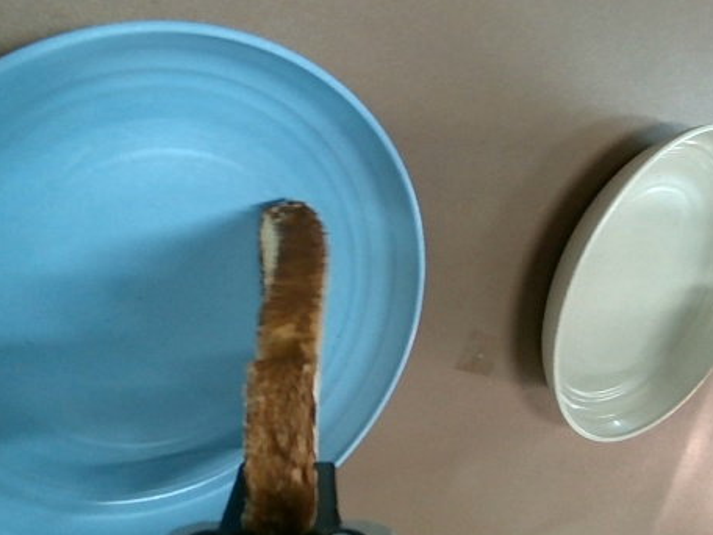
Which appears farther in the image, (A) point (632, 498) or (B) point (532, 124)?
(A) point (632, 498)

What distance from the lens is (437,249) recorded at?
295 millimetres

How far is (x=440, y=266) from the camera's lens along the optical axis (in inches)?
11.81

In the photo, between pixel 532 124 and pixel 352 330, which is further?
pixel 532 124

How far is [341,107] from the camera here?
0.701 ft

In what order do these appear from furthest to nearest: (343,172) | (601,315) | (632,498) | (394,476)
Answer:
(632,498) → (601,315) → (394,476) → (343,172)

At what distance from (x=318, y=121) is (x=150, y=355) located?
4.24 inches

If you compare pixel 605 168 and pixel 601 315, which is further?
pixel 601 315

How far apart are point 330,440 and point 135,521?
88 mm

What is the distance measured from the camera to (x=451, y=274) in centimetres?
30.6

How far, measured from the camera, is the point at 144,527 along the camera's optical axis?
9.27 inches

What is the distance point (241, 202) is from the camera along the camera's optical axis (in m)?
0.226

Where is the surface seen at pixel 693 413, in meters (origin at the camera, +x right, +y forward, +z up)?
(0.279, 0.513, -0.122)

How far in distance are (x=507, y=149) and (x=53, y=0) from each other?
0.205 metres

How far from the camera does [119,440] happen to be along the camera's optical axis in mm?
229

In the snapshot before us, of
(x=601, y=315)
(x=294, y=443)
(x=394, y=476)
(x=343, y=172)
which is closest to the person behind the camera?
(x=294, y=443)

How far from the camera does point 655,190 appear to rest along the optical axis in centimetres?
36.5

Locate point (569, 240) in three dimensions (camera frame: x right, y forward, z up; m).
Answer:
(0.120, 0.346, 0.015)

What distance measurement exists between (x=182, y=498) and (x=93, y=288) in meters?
0.099

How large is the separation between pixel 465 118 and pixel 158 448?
0.194m

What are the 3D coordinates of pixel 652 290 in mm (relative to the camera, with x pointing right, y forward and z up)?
(194, 405, -15)

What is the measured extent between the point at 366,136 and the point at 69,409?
147 mm

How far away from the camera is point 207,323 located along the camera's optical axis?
23.5 centimetres
